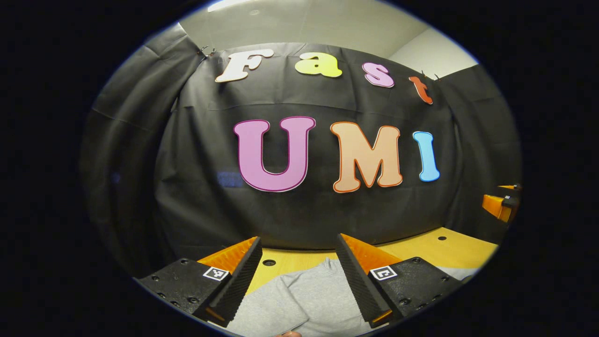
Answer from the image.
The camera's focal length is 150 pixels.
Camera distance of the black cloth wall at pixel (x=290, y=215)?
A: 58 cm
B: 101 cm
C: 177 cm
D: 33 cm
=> A
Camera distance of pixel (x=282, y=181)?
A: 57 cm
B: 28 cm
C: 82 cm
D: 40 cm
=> A
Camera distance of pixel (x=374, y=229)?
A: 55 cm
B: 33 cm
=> A
